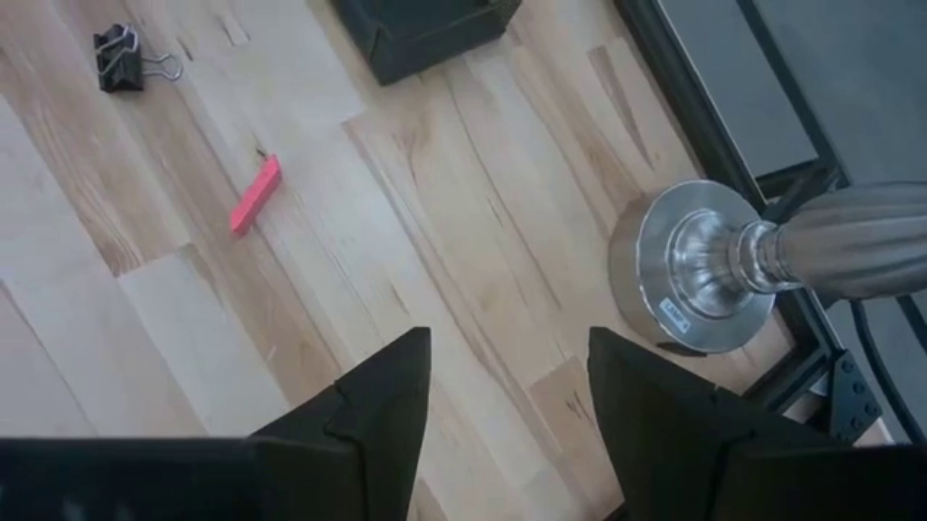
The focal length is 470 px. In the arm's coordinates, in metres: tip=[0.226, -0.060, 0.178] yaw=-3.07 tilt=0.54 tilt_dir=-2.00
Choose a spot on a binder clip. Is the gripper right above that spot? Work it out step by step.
Binder clip: at (120, 60)
Spot straight below the gripper: (394, 324)
Offset right in the image ≈ -0.159 m
Offset up in the image ≈ 0.148 m
Image right, in the arm's axes = (cos(yaw), sin(yaw)) = (cos(-3.07), sin(-3.07)) = (-0.997, -0.072)
Image up, in the arm's axes = (-sin(yaw), cos(yaw)) = (0.072, -0.997)
Move = offset right × image right + offset up × image up = -0.159 × (-0.997, -0.072) + 0.148 × (0.072, -0.997) = (0.169, -0.136) m
Goal = tip + move = (0.226, -0.060) + (0.169, -0.136) = (0.395, -0.196) m
Length of the move = √(0.169² + (-0.136)²) = 0.217 m
Lined up (within 0.02 m)? 0.217 ≥ 0.02, so no
